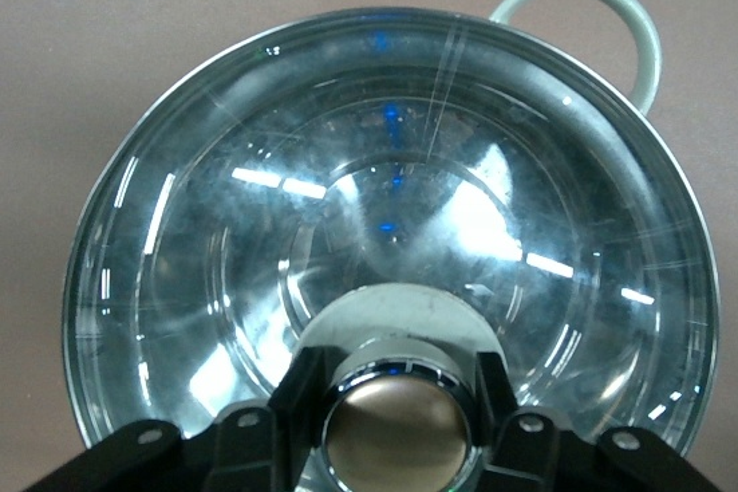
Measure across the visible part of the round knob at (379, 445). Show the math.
Actual size: about 3.8 cm
Endpoints: (327, 458), (464, 424)
Size in pixels = sqrt((464 - 327)^2 + (458 - 424)^2) = 141 px
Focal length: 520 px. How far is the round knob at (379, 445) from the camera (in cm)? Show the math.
Distance = focal length * actual size / size in pixels = 520 * 3.8 / 141 = 14.0 cm
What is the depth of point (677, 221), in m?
0.20
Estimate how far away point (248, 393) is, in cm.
24.4
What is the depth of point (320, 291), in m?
0.29
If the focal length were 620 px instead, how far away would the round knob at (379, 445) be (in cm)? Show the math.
Distance = focal length * actual size / size in pixels = 620 * 3.8 / 141 = 16.7 cm
